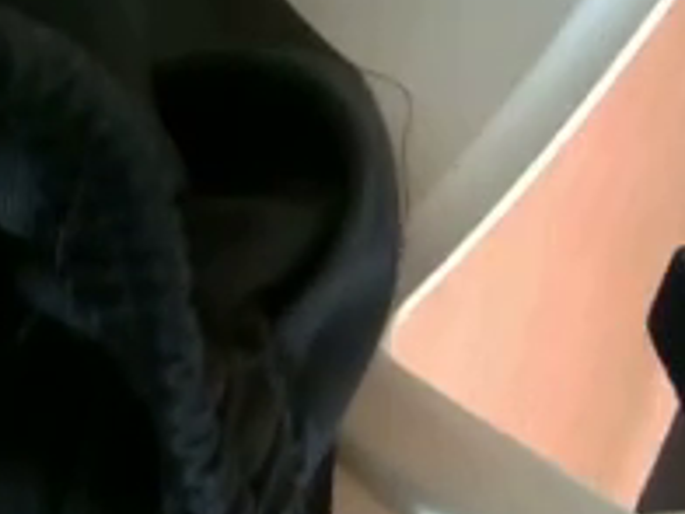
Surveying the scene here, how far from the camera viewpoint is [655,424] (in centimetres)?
67.8

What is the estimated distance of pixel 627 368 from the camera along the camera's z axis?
0.659 metres

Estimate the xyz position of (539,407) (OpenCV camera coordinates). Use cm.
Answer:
(10.7, 8.3, 64.2)

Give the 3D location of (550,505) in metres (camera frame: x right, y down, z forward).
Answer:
(0.032, 0.039, 0.181)

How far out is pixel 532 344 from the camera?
0.632 m

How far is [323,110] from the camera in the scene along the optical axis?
0.185 metres

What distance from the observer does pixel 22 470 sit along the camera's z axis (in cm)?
15.7

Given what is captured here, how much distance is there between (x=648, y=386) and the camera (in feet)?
2.197

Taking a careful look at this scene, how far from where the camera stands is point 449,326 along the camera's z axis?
0.610 meters

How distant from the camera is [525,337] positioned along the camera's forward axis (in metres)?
0.629

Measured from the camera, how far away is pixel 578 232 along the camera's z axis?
627 mm
